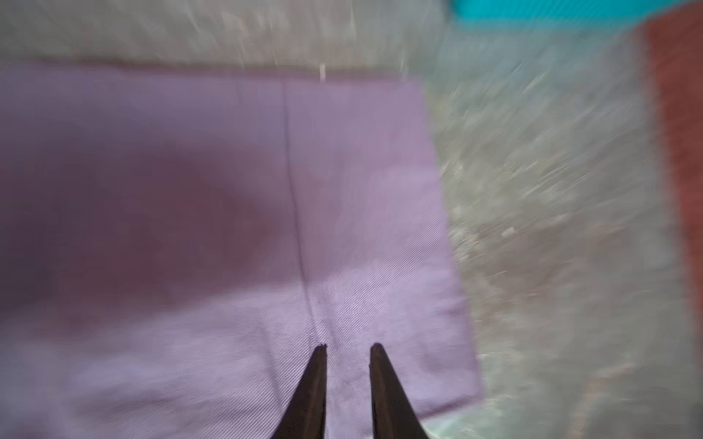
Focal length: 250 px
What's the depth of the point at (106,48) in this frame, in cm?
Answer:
approximately 17.9 cm
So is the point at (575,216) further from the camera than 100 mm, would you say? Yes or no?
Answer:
yes
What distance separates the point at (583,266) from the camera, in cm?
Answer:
approximately 27.1 cm
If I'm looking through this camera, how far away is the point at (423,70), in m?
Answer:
approximately 0.244 m
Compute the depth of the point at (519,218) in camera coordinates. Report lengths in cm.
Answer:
approximately 25.6 cm
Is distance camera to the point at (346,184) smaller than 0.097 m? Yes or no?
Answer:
no
